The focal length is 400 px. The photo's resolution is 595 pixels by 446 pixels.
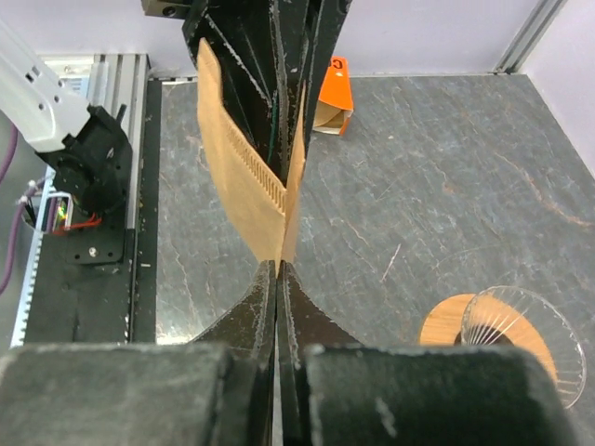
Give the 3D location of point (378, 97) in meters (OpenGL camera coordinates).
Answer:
(0.145, 0.226, -0.723)

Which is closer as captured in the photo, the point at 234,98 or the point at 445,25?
the point at 234,98

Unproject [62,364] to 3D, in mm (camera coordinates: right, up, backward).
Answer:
(-20, -12, -33)

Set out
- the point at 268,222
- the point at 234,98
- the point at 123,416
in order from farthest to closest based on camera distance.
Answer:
the point at 234,98 > the point at 268,222 > the point at 123,416

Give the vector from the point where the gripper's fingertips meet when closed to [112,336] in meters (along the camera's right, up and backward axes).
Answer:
(-0.209, -0.115, -0.308)

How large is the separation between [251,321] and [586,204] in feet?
2.402

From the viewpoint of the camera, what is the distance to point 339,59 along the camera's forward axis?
2.231 feet

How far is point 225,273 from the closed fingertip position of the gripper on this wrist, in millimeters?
381

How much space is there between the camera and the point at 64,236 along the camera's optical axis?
0.508 m

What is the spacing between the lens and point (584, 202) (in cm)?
65.2

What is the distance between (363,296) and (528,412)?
1.651 ft

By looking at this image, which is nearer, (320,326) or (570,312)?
(320,326)

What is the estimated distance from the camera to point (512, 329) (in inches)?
14.09

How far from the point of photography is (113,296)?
0.481 metres

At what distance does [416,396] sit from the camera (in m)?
0.032

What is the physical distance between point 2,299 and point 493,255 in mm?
645

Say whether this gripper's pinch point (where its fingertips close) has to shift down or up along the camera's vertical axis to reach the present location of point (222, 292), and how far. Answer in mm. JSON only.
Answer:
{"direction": "down", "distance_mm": 70}

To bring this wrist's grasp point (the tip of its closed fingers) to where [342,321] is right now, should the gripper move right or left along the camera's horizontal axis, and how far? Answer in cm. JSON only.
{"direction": "right", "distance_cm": 6.4}

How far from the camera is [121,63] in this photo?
69.2 centimetres

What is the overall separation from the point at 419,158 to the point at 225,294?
0.382 metres

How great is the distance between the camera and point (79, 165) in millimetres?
426

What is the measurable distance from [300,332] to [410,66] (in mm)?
844

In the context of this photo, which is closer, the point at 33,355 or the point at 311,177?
the point at 33,355

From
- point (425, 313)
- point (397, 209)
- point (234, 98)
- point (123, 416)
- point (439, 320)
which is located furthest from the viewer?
point (397, 209)

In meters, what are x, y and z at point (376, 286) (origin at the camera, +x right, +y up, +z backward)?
(0.103, -0.084, -0.533)

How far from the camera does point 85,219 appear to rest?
1.694ft

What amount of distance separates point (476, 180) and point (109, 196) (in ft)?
1.793
